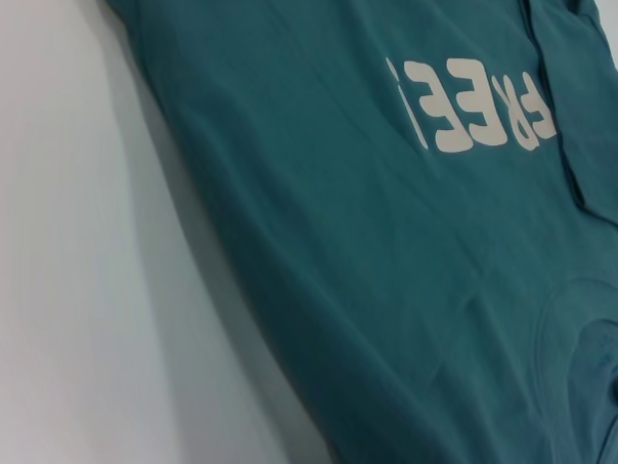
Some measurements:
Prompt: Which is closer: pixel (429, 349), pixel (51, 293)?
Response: pixel (51, 293)

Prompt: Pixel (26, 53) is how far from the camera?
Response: 192 millimeters

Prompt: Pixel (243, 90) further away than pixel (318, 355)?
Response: yes

